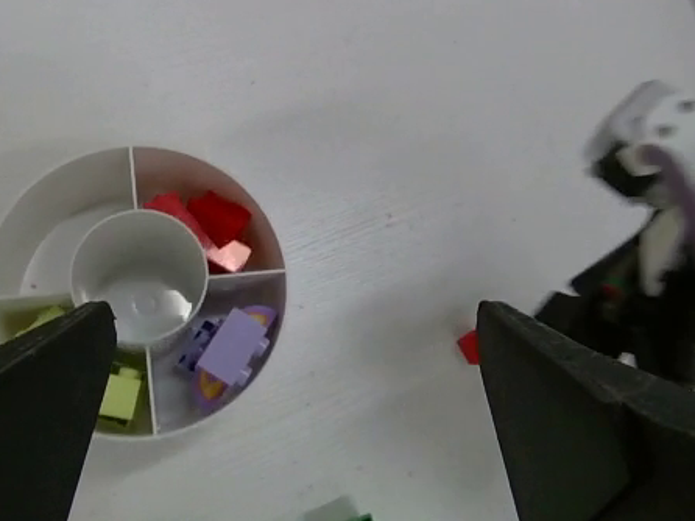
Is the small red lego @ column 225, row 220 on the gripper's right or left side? left
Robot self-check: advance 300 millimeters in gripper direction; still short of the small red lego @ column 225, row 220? nope
